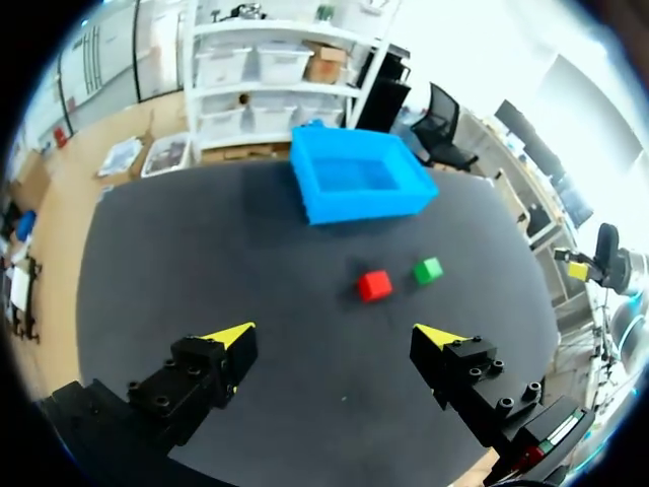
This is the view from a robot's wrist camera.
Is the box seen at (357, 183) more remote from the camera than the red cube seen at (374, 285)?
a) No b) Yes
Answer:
b
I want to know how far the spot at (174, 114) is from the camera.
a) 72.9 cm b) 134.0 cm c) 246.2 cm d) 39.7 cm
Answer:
b
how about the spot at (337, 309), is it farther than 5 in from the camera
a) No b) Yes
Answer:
b
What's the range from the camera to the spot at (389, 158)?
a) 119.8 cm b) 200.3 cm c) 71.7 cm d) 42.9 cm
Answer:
d
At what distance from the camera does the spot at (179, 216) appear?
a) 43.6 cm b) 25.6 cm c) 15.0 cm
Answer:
b
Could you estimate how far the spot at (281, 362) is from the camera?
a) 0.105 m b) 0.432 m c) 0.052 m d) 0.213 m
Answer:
d
